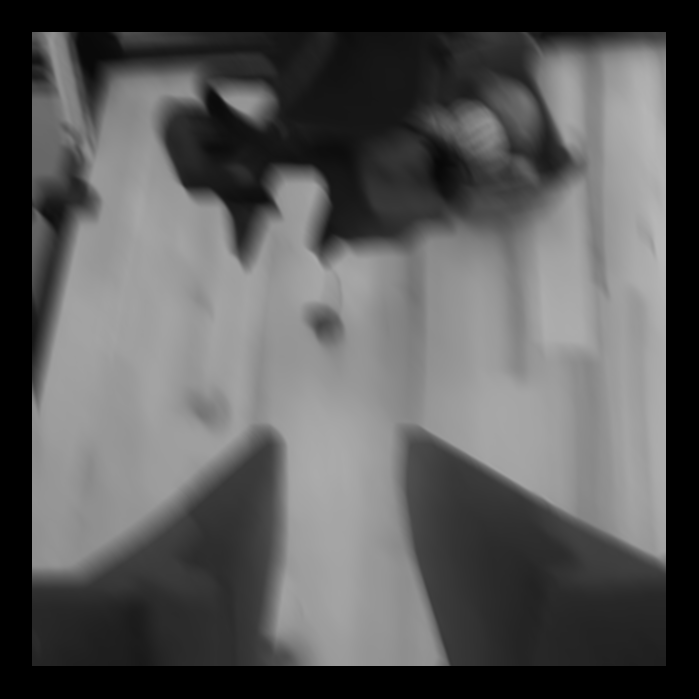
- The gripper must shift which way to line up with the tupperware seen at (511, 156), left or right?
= right
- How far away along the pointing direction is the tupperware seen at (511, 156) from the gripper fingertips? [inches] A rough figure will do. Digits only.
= 16
